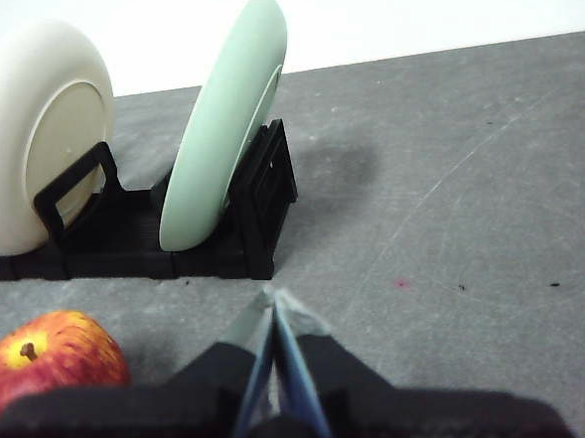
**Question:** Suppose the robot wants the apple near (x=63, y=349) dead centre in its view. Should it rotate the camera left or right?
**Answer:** Left

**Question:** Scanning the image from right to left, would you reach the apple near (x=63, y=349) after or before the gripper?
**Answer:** After

